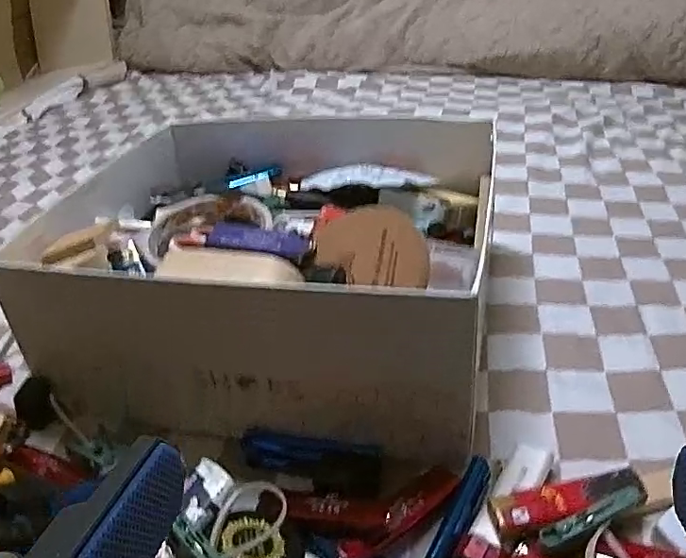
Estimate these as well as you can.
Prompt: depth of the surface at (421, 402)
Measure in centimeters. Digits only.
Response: 28.3

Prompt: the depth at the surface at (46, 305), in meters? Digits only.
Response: 0.321

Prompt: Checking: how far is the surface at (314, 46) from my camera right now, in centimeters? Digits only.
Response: 105.2

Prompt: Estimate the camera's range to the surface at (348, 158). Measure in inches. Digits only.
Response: 19.8

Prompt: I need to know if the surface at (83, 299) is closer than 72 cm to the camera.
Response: Yes

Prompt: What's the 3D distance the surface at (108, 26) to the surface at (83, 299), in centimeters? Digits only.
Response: 106.6

